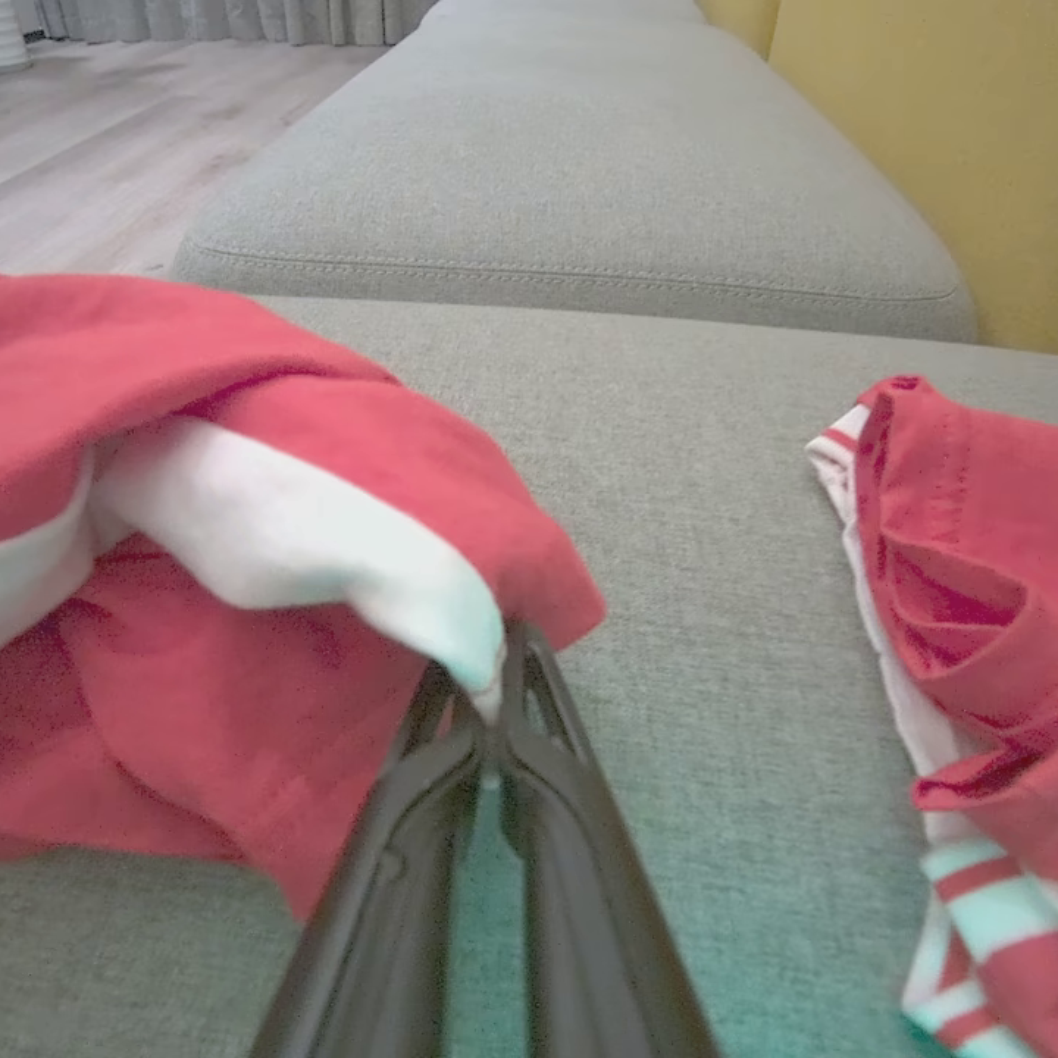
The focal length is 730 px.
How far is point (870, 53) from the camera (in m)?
0.74
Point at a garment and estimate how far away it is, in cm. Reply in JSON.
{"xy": [27, 541], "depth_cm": 9.4}
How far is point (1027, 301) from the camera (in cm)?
45.9
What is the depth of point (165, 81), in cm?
237.4
